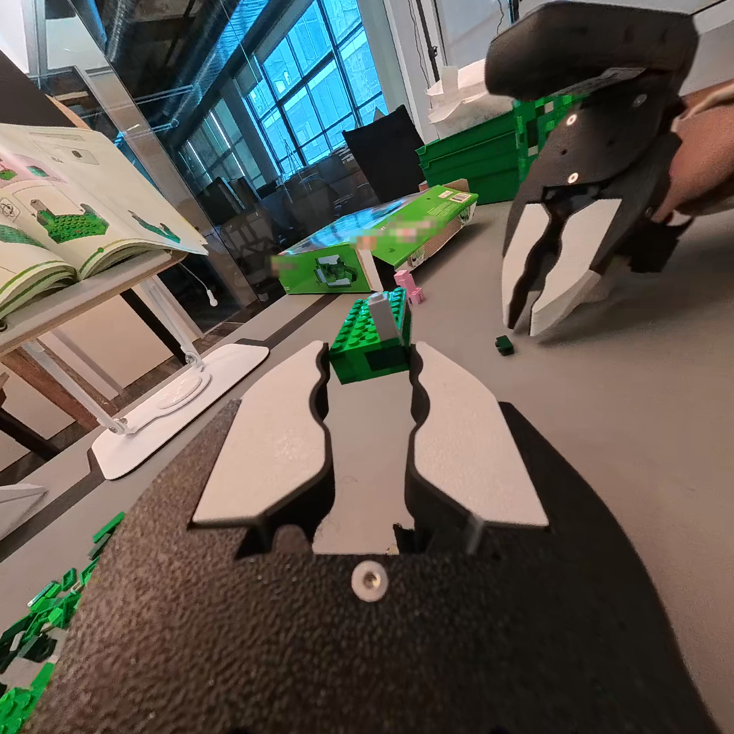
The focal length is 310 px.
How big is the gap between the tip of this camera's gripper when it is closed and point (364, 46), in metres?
5.18

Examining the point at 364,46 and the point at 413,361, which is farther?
the point at 364,46

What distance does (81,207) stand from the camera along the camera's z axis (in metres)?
0.30

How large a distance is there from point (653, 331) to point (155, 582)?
0.897 feet

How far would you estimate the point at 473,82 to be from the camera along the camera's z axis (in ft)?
1.51

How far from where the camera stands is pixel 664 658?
0.04 metres

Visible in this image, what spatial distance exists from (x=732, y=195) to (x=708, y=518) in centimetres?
20.1

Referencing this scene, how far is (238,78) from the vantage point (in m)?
4.47

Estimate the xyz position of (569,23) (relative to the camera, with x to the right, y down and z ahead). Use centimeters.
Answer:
(9.2, -15.6, 14.0)

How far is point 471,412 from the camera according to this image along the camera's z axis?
89mm

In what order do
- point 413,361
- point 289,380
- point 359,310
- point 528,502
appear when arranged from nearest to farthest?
point 528,502, point 289,380, point 413,361, point 359,310

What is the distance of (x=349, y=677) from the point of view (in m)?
0.04

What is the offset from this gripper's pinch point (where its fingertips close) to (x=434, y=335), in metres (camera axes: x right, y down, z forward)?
(0.065, -0.021, 0.156)

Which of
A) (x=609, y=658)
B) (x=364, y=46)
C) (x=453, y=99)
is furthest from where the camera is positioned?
(x=364, y=46)

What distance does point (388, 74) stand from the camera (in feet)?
11.69

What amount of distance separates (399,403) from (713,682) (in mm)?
182

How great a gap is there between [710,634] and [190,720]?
0.15 meters

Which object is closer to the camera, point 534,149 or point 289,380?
point 289,380

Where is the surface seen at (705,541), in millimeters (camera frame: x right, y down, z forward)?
(126, 65, 115)

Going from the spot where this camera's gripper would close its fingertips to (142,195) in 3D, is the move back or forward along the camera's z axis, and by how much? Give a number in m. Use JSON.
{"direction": "forward", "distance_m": 0.257}

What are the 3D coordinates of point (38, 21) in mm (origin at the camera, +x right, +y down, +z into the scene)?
(-2167, -2278, 2031)

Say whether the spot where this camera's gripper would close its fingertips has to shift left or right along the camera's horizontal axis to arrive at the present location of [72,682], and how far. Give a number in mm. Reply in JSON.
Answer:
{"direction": "left", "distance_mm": 41}

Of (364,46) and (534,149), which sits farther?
(364,46)

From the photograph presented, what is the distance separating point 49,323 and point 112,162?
0.25 meters

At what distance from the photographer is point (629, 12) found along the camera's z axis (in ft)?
0.49

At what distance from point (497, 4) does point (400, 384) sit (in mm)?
4533

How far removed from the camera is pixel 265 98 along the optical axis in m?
4.61
